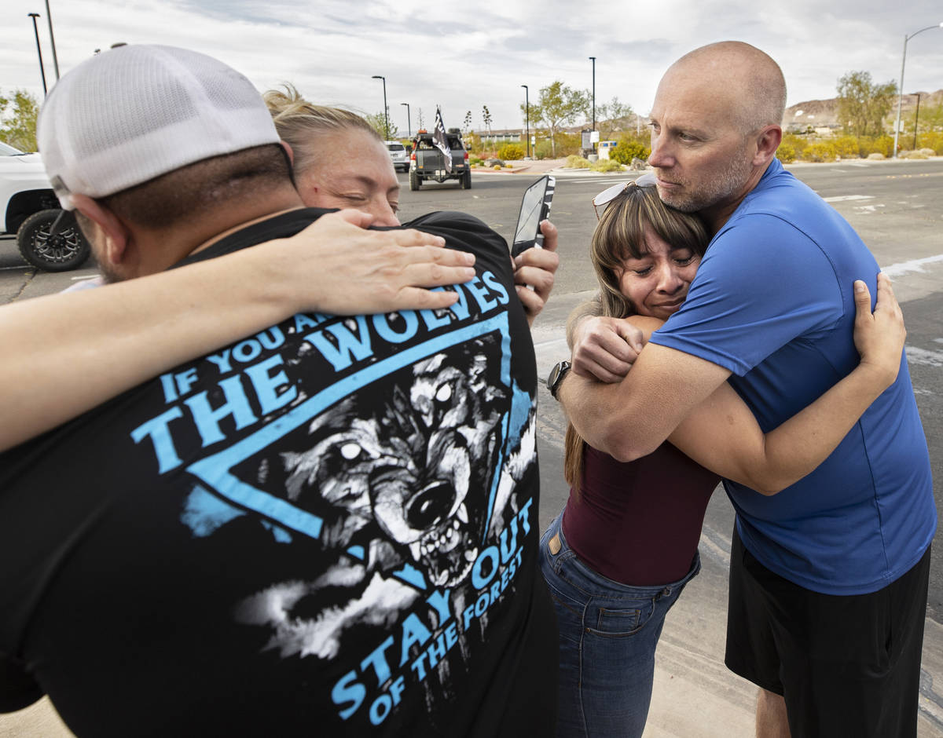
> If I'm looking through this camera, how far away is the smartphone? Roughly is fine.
I'd say 4 feet.
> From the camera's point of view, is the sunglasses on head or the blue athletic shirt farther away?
I'd go with the sunglasses on head.
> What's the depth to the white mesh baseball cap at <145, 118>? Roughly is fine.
The camera is 3 feet from the white mesh baseball cap at <145, 118>.
